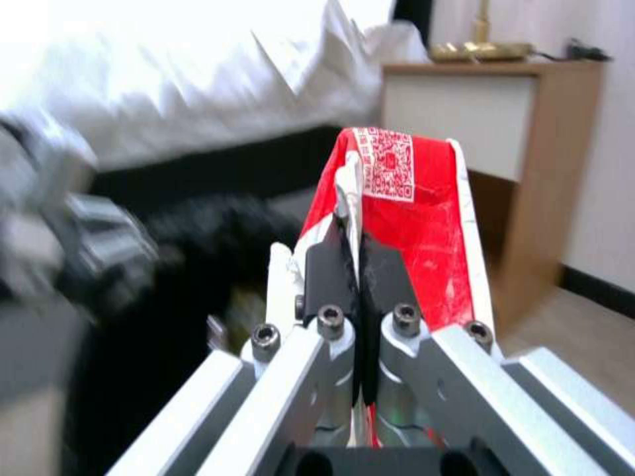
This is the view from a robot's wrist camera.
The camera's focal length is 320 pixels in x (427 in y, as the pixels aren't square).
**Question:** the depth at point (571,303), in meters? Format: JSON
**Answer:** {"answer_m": 0.818}

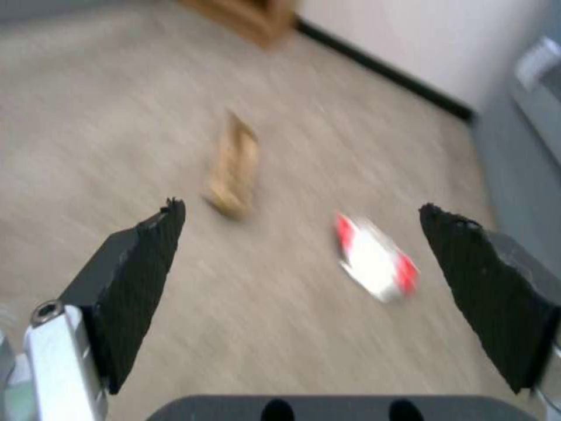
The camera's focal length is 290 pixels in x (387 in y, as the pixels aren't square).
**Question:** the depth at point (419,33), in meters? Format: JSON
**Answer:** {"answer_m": 1.126}

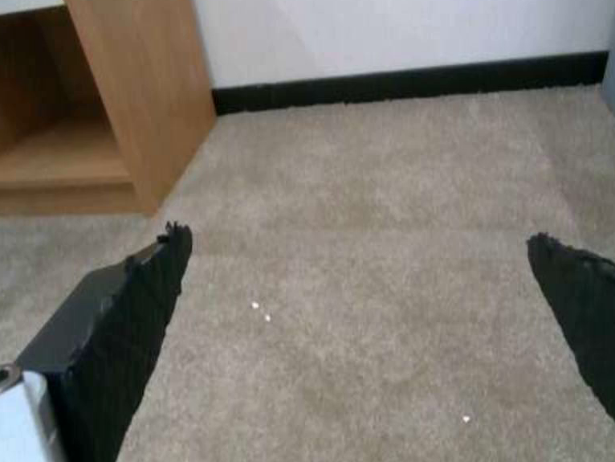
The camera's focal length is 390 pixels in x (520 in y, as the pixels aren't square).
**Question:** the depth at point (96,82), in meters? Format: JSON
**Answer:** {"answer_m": 0.615}

